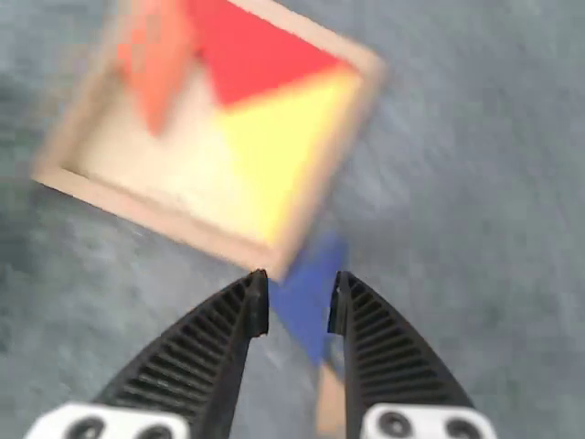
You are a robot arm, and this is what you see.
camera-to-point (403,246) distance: 21.1 centimeters
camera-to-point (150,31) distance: 19.4 centimeters
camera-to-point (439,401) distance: 8.0 centimeters
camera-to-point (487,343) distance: 21.4 centimeters
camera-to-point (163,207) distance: 19.8 centimeters
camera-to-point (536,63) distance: 21.7 centimeters
